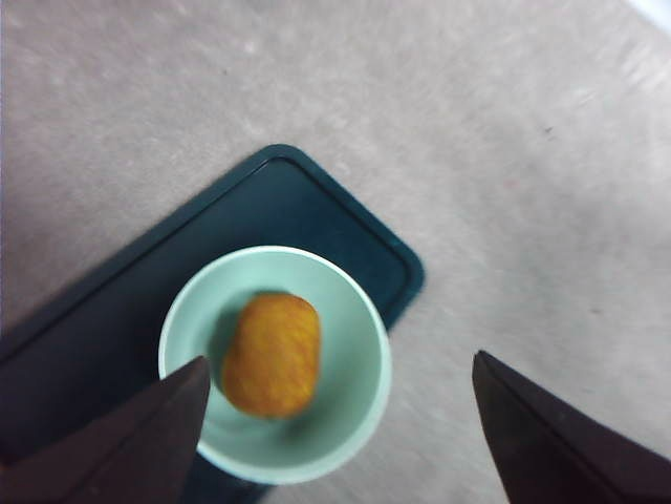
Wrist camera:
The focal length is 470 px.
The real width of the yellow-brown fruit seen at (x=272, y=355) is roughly 2.1 in.
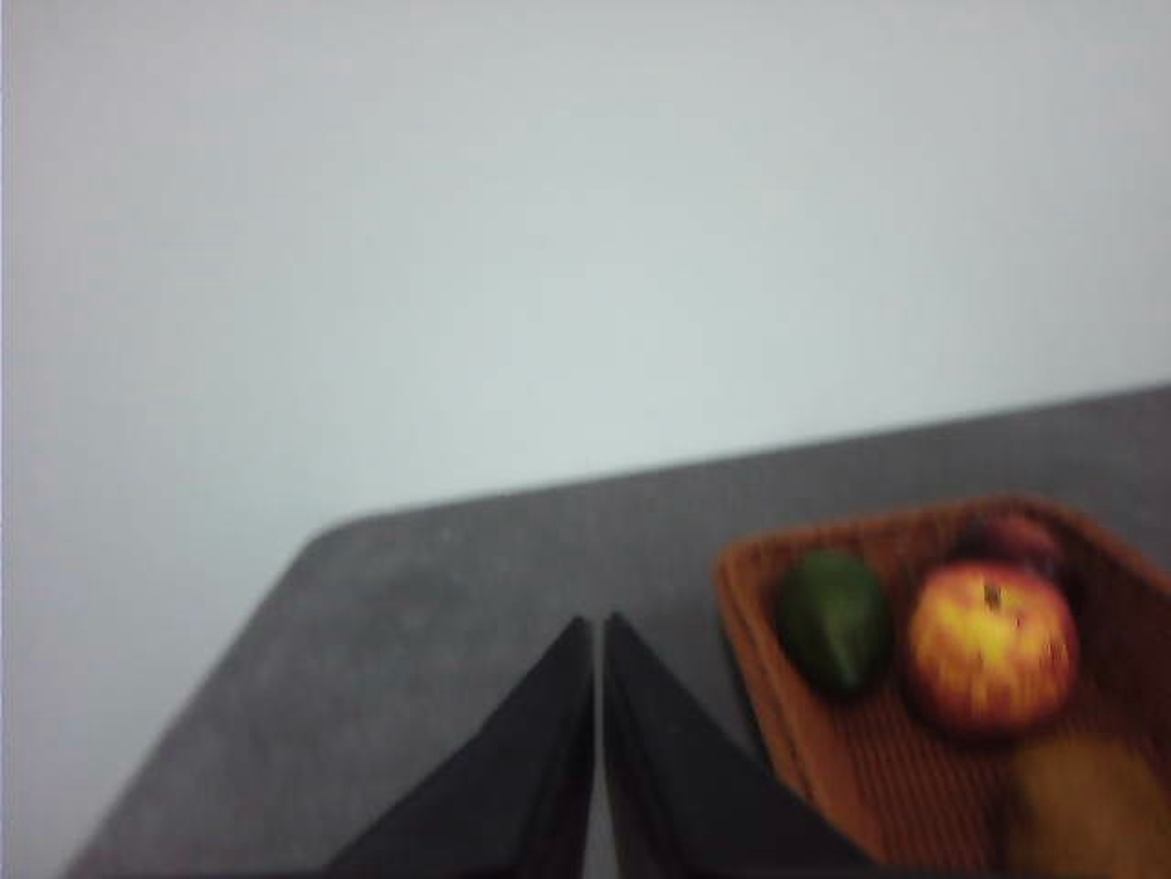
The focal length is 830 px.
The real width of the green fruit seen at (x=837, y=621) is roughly 2.2 in.
